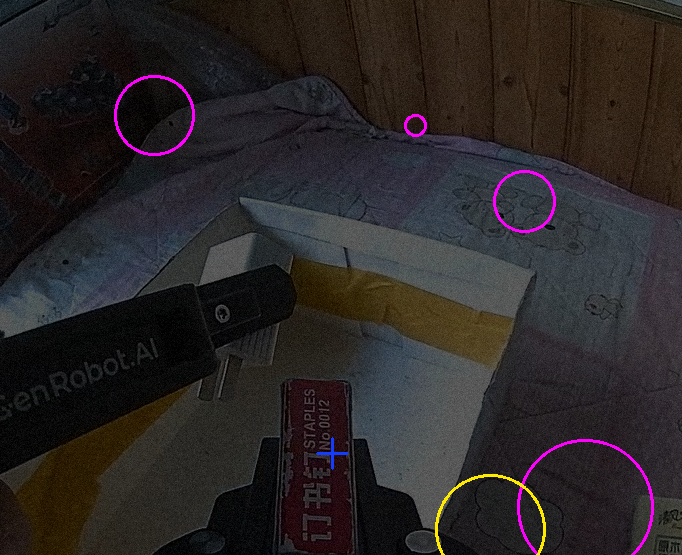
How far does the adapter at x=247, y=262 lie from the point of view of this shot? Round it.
around 16 cm

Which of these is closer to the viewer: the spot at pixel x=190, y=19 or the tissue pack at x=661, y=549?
the tissue pack at x=661, y=549

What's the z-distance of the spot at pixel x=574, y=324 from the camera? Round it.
around 36 cm

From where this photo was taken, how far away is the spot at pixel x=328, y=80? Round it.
around 62 cm

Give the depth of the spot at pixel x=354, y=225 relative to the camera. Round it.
around 30 cm

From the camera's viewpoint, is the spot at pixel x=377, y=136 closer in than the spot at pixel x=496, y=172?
no

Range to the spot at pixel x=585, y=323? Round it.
around 36 cm

